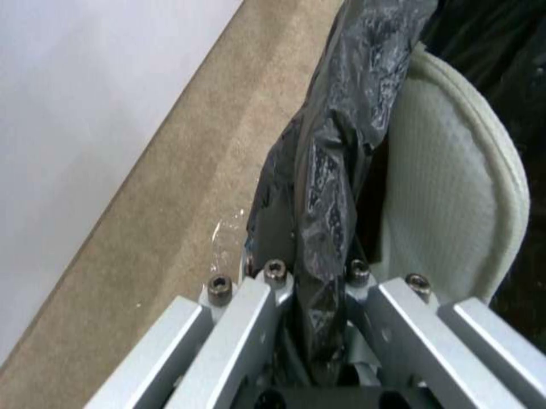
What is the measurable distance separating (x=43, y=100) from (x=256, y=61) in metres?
0.499

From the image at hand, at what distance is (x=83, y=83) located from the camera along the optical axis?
363 millimetres

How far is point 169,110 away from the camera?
1.920 ft

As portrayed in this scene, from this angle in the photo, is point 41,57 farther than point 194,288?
No

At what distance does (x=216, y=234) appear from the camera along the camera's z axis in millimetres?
517

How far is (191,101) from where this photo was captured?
2.062 feet

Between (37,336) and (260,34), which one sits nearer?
(37,336)

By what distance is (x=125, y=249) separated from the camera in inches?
18.77

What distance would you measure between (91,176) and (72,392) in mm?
235

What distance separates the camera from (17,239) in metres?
0.339

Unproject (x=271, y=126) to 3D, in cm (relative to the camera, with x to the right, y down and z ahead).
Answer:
(-0.3, -13.4, 64.3)

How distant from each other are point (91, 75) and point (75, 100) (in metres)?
0.033

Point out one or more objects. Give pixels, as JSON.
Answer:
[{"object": "black bag", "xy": [324, 187]}]

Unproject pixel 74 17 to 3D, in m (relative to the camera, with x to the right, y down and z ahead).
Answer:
(-0.233, -0.164, 0.323)

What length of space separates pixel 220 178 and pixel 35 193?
0.293 m

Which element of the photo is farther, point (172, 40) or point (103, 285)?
point (172, 40)

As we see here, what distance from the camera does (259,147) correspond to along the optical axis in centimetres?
61.2

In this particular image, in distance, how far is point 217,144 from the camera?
59.6 cm
